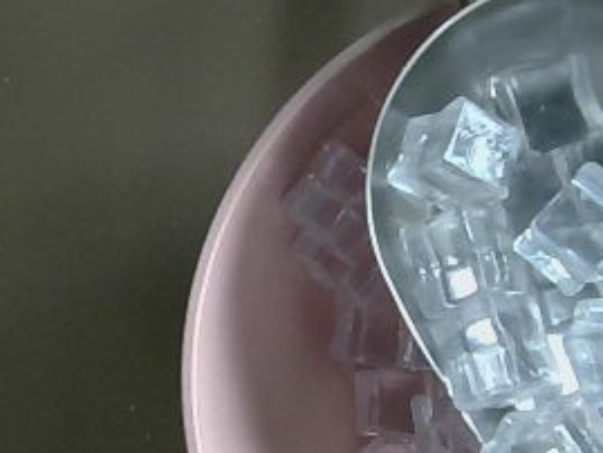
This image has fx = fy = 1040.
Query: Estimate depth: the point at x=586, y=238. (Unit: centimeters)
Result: 24.6 cm
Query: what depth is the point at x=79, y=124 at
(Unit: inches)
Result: 14.2 in
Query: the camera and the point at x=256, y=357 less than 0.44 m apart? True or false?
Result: true
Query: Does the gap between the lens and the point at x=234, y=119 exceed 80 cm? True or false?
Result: false
